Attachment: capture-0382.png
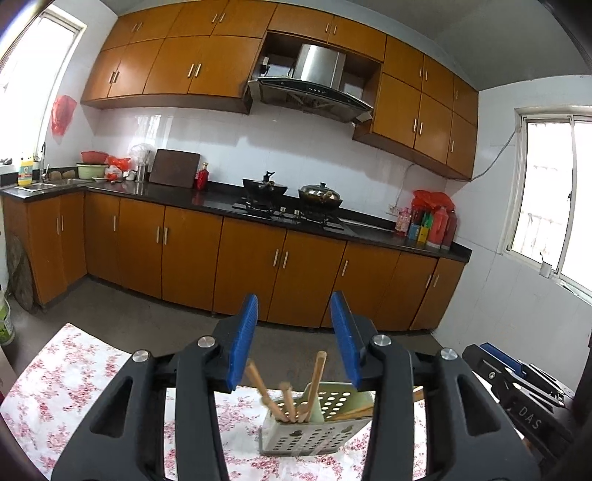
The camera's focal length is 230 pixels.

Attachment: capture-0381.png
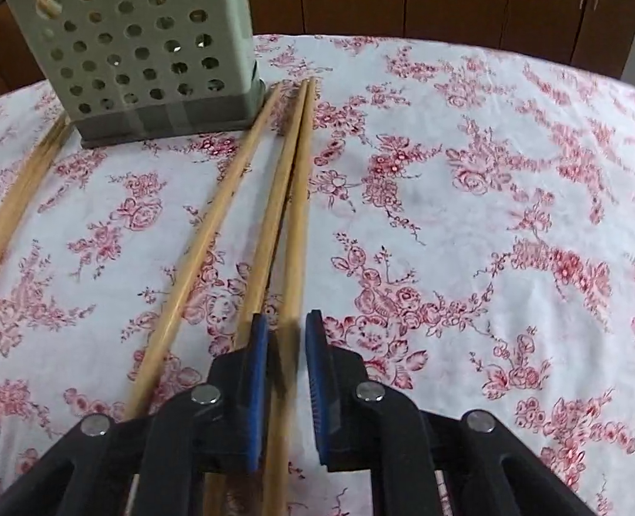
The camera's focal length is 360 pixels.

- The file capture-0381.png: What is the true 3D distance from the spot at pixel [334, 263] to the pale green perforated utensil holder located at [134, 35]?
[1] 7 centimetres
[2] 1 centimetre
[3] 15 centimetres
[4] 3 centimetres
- 3
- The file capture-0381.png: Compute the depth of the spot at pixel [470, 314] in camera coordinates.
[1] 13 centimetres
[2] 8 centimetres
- 1
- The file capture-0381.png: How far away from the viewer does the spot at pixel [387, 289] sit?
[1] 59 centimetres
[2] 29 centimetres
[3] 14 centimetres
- 3
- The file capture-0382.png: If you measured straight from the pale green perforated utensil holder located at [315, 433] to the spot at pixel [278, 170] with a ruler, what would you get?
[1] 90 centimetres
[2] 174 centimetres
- 2
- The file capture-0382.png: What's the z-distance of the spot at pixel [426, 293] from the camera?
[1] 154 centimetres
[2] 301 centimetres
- 1
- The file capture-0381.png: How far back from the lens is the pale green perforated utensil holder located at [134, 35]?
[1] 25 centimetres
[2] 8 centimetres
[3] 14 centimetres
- 3
